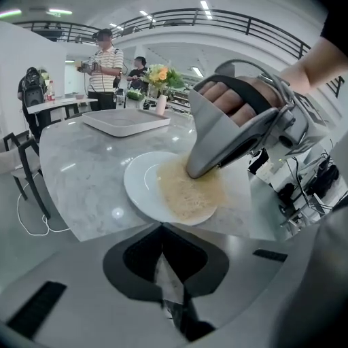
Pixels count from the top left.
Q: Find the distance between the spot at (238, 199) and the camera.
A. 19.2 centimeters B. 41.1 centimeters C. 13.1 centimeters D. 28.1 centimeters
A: A.
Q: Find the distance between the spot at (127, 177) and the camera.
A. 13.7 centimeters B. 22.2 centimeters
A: A.
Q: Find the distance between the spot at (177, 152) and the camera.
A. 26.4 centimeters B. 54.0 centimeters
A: A.
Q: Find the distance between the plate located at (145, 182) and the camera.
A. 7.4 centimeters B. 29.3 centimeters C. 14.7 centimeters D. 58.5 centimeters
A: C.
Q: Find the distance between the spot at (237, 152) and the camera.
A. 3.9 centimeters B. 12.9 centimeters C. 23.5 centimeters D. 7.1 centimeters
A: B.
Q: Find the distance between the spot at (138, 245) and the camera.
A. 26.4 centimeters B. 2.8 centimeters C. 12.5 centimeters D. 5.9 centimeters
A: D.
